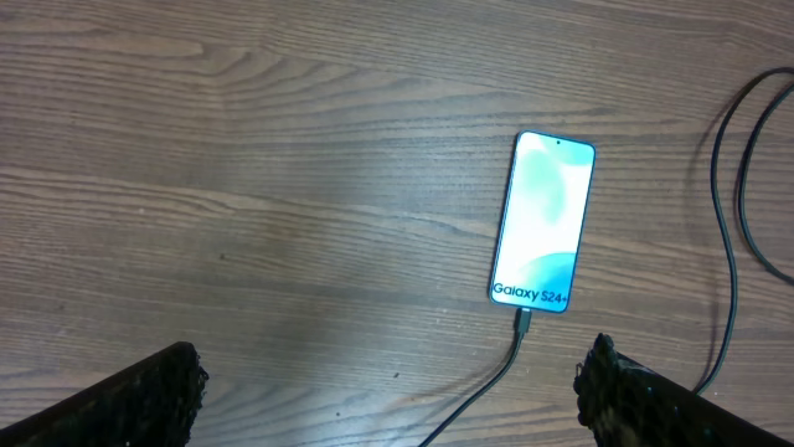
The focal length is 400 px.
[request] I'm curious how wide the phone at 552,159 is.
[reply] It's about 3.0 in across.
